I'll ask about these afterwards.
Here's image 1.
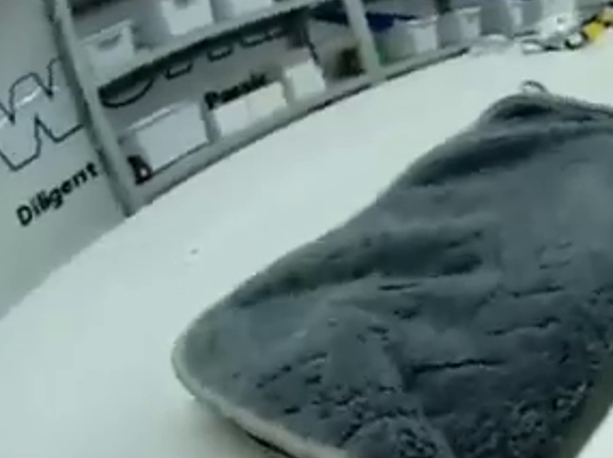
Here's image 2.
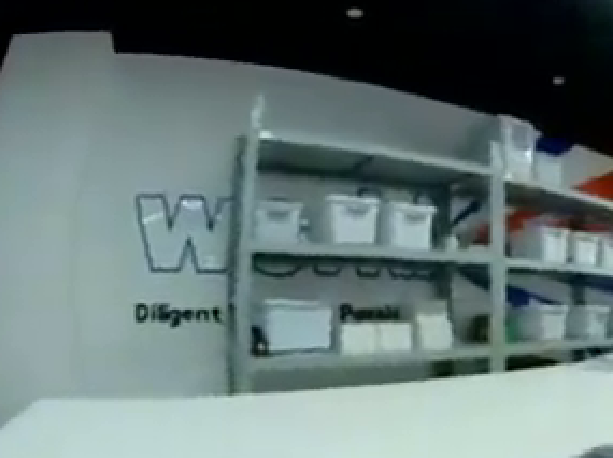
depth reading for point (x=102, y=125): 259.3 centimeters.
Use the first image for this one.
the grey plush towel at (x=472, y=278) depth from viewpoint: 17.4 centimeters.
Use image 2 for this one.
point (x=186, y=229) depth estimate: 269.3 centimeters.
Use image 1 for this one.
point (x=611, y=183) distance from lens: 20.3 centimeters.
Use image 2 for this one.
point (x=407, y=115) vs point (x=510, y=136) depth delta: 47.2 centimeters.
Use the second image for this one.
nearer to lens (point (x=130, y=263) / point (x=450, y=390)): Point (x=450, y=390).
